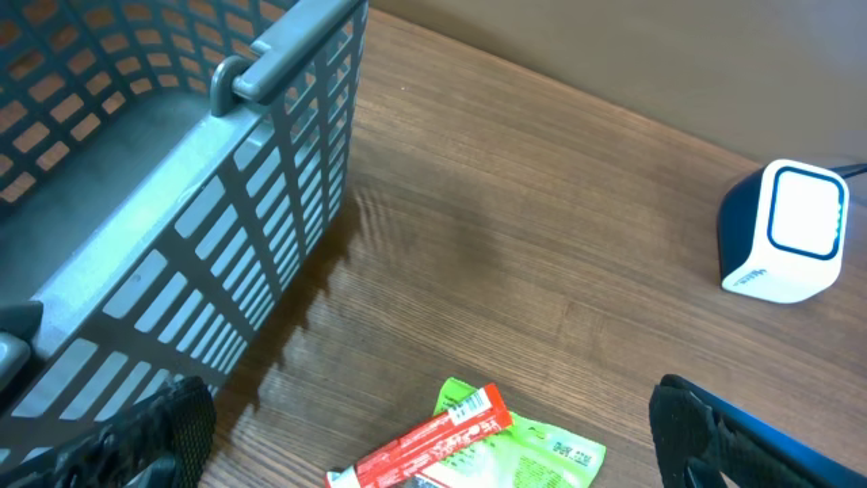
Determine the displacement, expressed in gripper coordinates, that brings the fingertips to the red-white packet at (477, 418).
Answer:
Right: 0.033 m, then down: 0.195 m, then forward: 0.173 m
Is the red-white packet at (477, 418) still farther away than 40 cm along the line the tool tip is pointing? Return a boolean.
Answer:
False
